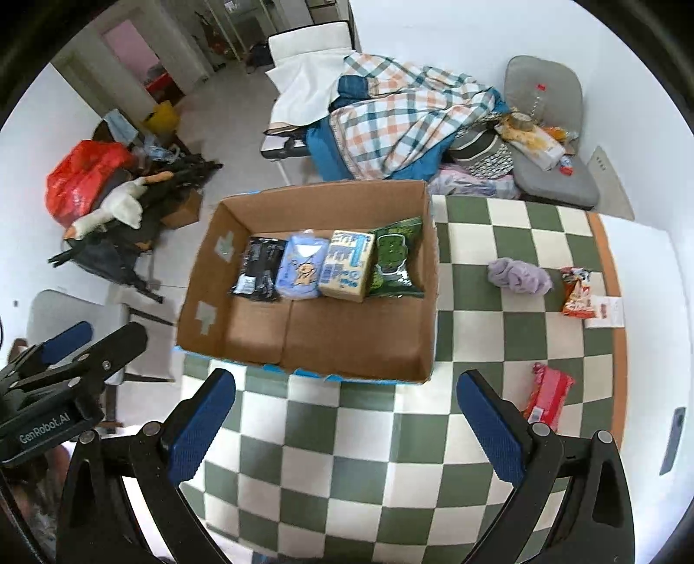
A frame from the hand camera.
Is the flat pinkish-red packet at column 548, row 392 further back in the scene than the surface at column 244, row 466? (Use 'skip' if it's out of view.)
no
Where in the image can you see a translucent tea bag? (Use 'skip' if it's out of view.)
skip
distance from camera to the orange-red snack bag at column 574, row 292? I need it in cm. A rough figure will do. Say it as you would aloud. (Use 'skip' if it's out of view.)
twenty-nine centimetres
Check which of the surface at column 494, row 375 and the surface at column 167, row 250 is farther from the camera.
the surface at column 167, row 250
